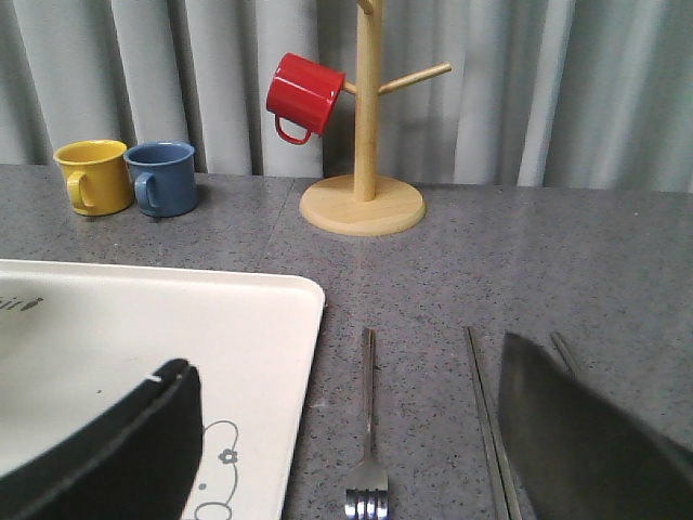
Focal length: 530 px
**left or right to line up w/ the tray near (x=88, y=329)?**
left

**How much space is there between your fingertips and the fork near (x=366, y=481) in inches? A rough figure will do.**
about 9 inches

**Would the hand remain short of the tray near (x=88, y=329) following a 5 inches forward move along its axis?**
yep

